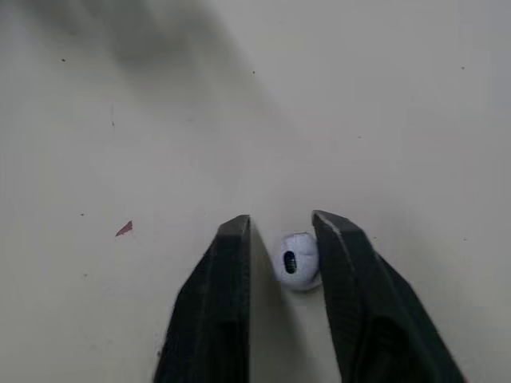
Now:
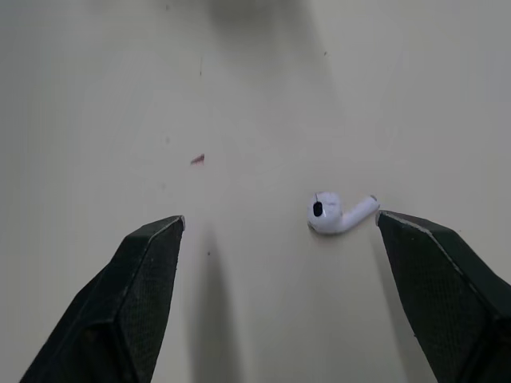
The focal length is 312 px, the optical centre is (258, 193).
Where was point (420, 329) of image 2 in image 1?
on the gripper
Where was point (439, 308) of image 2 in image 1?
on the gripper
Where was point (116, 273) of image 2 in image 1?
on the gripper
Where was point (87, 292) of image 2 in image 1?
on the gripper
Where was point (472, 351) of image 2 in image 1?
on the gripper
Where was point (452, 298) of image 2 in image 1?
on the gripper
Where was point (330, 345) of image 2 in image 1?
out of view
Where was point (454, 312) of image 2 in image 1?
on the gripper
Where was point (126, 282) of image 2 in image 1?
on the gripper
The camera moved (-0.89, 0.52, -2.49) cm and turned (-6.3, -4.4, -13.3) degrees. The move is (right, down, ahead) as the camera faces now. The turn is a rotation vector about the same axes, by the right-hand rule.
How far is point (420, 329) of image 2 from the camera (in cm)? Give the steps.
In image 1: it moves with the camera, so can't triangulate
Estimated depth ~ 7.7 cm
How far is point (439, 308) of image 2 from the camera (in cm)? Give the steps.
In image 1: it moves with the camera, so can't triangulate
Estimated depth ~ 6.9 cm
